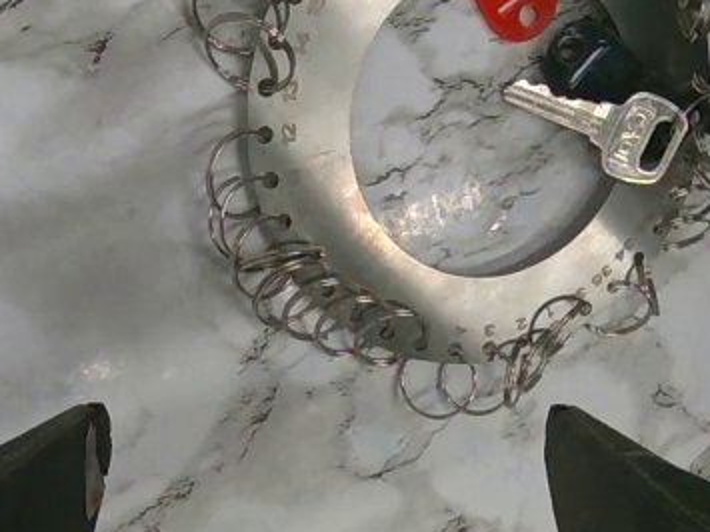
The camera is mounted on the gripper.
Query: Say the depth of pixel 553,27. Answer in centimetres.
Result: 22.8
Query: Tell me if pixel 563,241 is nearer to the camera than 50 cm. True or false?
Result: true
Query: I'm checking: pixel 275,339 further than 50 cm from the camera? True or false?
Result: false
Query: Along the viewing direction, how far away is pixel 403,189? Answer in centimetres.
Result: 22.2
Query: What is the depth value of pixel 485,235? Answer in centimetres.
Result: 23.5
